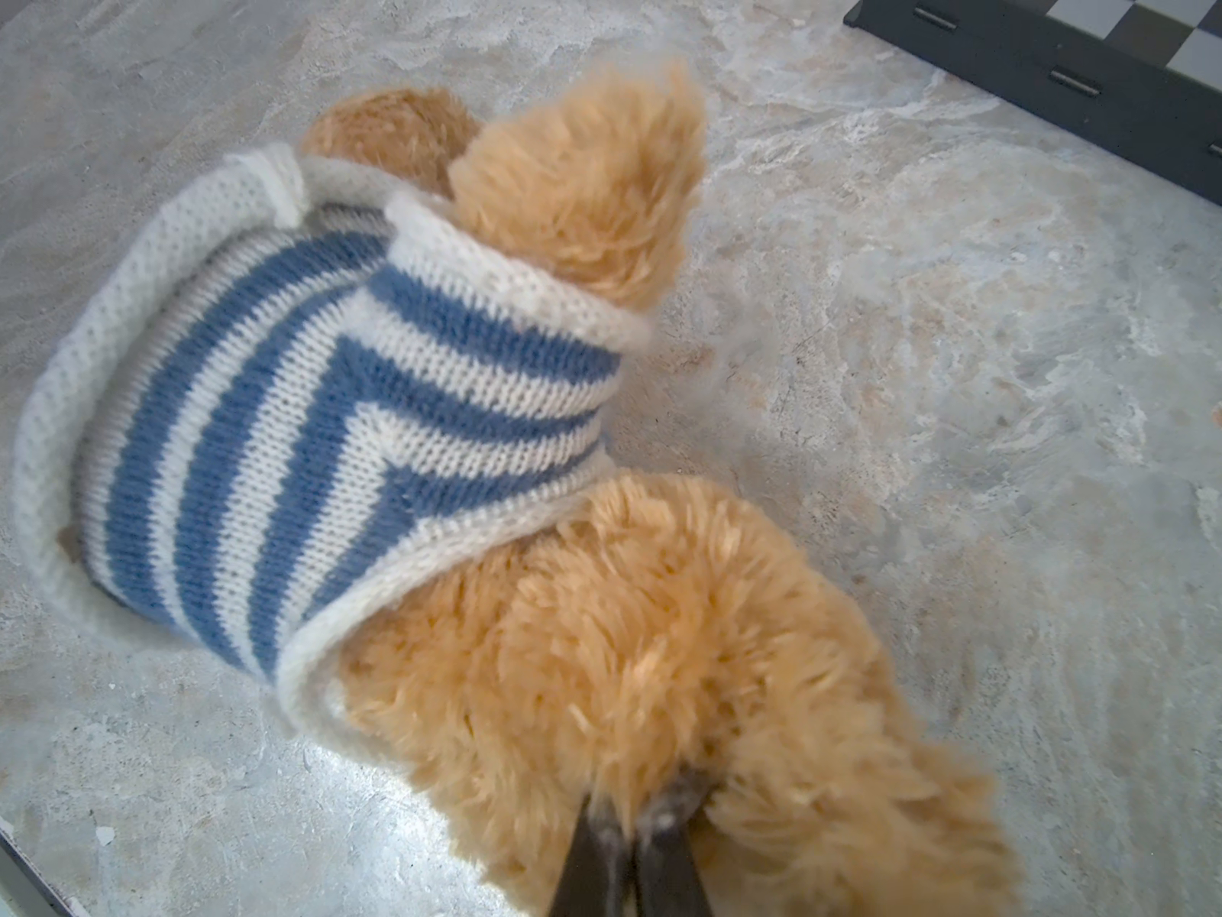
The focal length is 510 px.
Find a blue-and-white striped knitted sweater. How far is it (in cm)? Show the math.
Location: (345, 422)
Endpoints: (217, 653), (466, 236)
Apparent size = √((466 - 217)² + (653 - 236)²) = 486 px
True size ≈ 9.4 cm
Distance = focal length × true size / apparent size = 510 × 9.4 / 486 = 9.9 cm
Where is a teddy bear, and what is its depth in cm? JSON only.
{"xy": [315, 469], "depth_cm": 9.4}
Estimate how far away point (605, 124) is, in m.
0.082
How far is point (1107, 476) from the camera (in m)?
0.215
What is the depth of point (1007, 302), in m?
0.241
